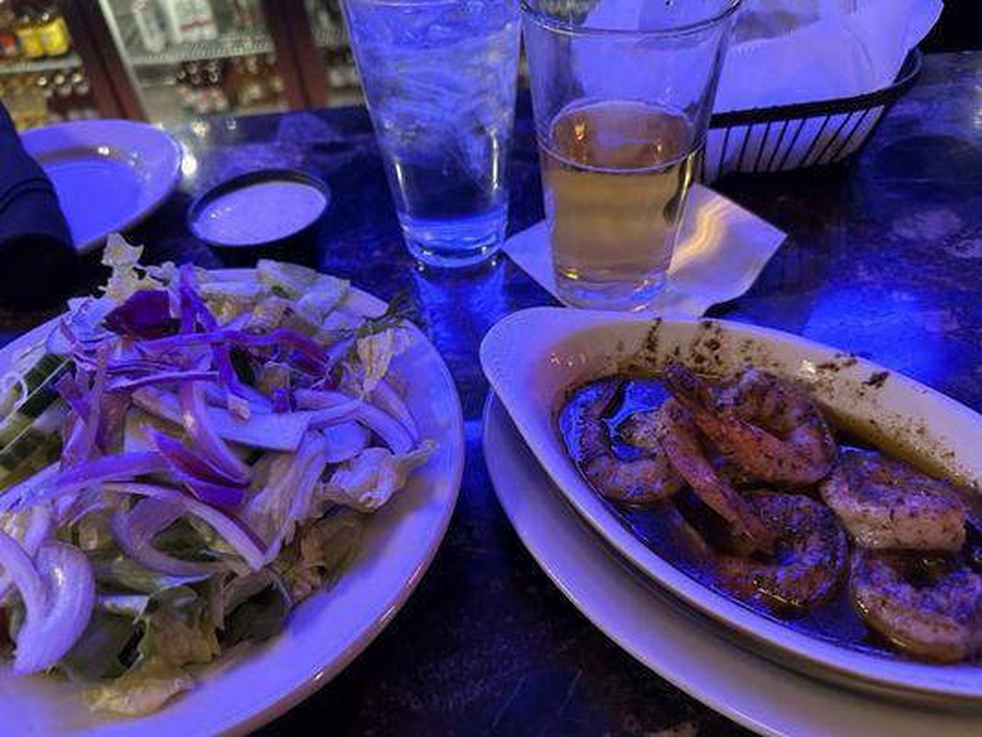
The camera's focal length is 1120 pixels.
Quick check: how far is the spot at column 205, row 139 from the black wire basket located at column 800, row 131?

39.3 centimeters

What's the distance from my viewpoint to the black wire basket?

62.1 centimeters

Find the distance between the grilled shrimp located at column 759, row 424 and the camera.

46.7 centimeters

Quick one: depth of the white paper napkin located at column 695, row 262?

59.9 centimeters

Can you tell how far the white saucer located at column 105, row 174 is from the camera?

70.9 centimeters

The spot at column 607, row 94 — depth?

53.3 centimeters

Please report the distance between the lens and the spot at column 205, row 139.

76.1 centimeters

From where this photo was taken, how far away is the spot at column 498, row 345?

47.5 centimeters

